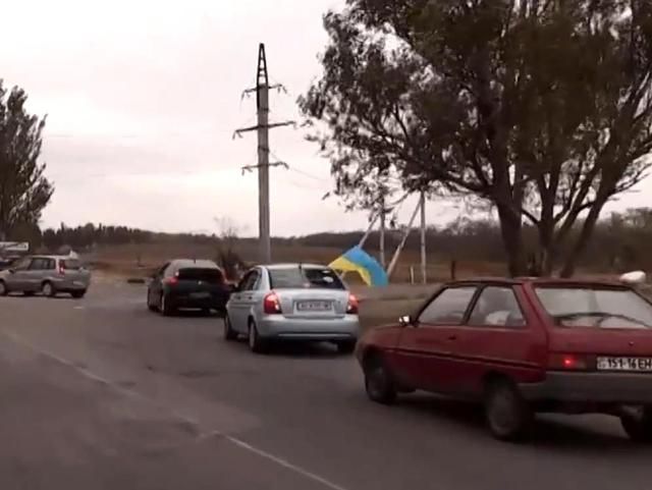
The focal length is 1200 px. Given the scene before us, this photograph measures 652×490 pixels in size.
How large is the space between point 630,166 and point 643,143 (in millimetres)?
571

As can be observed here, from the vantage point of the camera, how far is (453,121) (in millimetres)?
23828

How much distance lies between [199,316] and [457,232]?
2489 cm

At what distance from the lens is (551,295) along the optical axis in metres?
10.6

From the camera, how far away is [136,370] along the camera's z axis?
1683 centimetres

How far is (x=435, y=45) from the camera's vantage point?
23156mm

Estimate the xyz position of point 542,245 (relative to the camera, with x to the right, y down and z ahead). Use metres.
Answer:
(4.58, 0.00, 25.44)

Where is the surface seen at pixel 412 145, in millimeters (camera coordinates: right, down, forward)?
(1783, -2067, 24906)

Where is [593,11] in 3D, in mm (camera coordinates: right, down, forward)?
(5281, -4607, 23750)

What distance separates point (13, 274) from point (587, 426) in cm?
3411

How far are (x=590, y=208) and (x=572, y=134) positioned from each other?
318 centimetres

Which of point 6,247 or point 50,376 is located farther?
point 6,247

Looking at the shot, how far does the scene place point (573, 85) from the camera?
22719mm

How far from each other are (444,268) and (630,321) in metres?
56.8

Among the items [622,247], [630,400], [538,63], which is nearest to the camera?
[630,400]

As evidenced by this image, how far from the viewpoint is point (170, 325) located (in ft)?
87.6

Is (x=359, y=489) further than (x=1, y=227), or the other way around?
(x=1, y=227)

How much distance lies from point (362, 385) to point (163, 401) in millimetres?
2787

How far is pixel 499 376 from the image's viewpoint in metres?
10.6

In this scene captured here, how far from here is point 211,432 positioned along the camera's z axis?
434 inches

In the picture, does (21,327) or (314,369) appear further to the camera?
(21,327)

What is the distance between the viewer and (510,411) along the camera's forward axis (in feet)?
34.0

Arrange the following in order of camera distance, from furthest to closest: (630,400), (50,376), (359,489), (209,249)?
(209,249)
(50,376)
(630,400)
(359,489)
